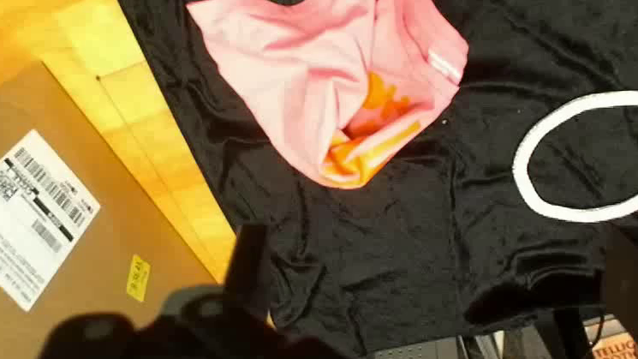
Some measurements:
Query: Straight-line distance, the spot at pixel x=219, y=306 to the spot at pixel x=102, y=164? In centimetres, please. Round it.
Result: 61 centimetres
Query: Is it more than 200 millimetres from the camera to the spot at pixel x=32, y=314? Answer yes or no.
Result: yes
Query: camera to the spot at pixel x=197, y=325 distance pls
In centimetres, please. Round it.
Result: 11 centimetres
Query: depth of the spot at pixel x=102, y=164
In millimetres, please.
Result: 684 millimetres
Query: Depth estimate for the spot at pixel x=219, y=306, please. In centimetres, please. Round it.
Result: 12 centimetres
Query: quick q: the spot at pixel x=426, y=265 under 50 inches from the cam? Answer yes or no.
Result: yes
